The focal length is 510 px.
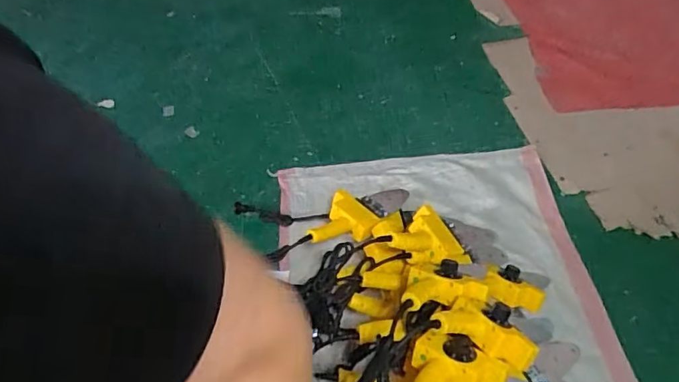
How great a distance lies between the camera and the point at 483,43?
1.648 metres

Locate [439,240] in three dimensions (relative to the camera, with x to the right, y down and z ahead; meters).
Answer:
(0.194, 0.095, 0.999)

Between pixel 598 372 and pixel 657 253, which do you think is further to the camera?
pixel 657 253

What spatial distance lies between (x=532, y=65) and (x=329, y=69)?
2.039 feet

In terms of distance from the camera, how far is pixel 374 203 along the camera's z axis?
47.20 inches

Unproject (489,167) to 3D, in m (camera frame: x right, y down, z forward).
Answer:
(0.399, -0.063, 1.371)

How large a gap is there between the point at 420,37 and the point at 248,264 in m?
1.591

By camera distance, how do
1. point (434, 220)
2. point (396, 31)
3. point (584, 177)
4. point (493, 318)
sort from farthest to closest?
1. point (396, 31)
2. point (584, 177)
3. point (434, 220)
4. point (493, 318)

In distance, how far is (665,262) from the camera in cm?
119.3

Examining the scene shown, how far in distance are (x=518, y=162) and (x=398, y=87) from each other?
420 millimetres

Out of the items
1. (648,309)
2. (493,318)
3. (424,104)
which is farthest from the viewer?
(424,104)

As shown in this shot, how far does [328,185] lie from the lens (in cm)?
132.2

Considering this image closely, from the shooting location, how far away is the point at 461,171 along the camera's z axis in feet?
4.457

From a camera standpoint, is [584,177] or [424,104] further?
[424,104]

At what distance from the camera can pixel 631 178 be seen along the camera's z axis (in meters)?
1.327

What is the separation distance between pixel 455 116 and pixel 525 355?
85.6 centimetres

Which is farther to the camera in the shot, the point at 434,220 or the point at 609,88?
the point at 609,88

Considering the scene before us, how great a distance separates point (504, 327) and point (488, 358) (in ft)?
0.177

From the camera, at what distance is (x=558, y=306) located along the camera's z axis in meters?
1.111

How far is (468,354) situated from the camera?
739 mm

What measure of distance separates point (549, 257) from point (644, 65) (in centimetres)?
84.7

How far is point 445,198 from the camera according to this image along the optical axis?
4.272ft

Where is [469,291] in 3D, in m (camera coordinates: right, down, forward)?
(0.210, 0.162, 0.831)
